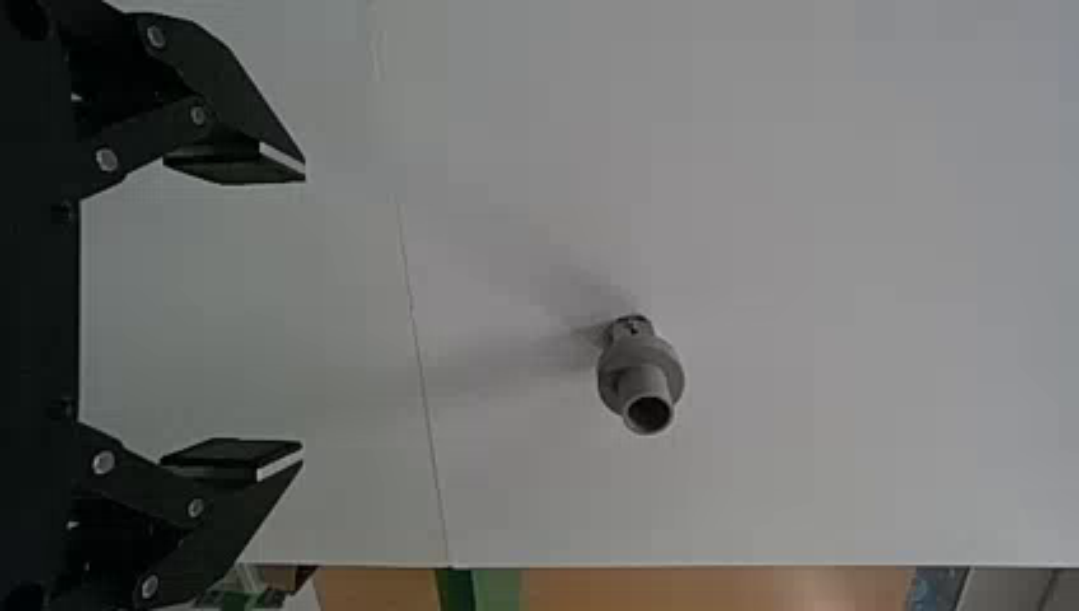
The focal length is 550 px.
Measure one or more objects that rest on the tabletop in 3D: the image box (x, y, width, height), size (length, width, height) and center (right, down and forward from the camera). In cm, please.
1. gray metal pipe fitting: [598, 316, 87, 119], [6.3, 5.8, 12.6], [7.7, 4.2, 43.4] cm

